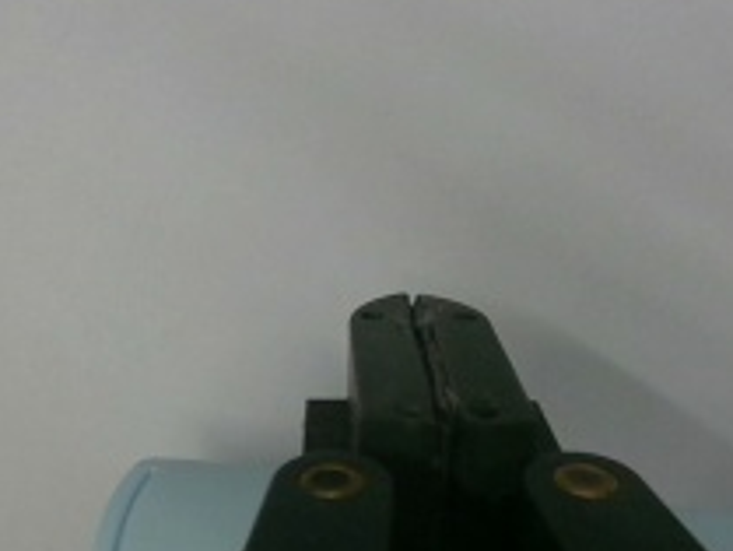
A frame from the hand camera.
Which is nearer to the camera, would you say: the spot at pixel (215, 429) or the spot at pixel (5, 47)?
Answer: spot at pixel (215, 429)
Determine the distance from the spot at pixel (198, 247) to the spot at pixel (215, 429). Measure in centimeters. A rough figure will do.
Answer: 3
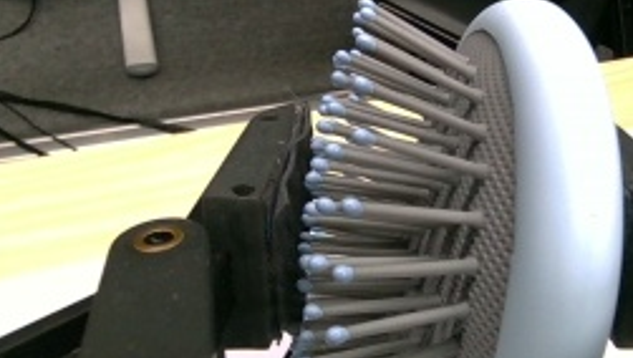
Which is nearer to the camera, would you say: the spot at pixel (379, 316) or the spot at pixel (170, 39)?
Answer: spot at pixel (379, 316)
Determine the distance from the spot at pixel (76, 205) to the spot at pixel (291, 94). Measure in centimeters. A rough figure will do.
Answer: 100
